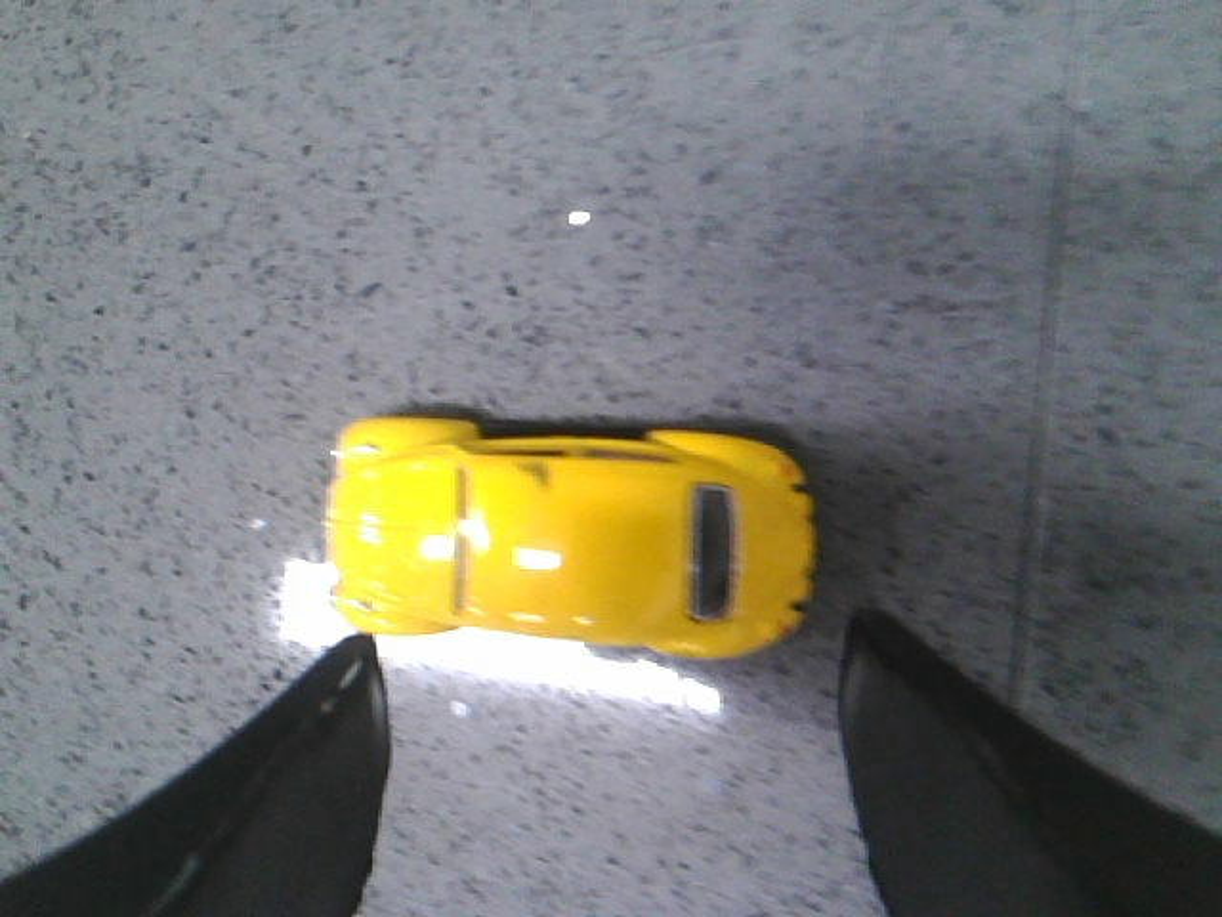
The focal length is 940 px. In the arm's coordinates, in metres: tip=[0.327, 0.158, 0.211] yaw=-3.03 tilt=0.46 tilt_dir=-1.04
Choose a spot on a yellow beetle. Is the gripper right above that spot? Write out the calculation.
Yellow beetle: pixel (669, 543)
Where the gripper would land: (693, 621)
Error right in the picture ≈ -0.003 m
Error up in the picture ≈ 0.014 m
Picture right, in the arm's axes = (cos(yaw), sin(yaw)) = (cos(-3.03), sin(-3.03)) = (-0.994, -0.111)
Picture up, in the arm's axes = (-sin(yaw), cos(yaw)) = (0.111, -0.994)
Move = error right × picture right + error up × picture up = -0.003 × (-0.994, -0.111) + 0.014 × (0.111, -0.994) = (0.005, -0.014) m
Target = tip + move = (0.327, 0.158) + (0.005, -0.014) = (0.332, 0.144) m
Length of the move = √(0.005² + (-0.014)²) = 0.015 m
Lined up (within 0.02 m)? 0.015 < 0.02, so yes
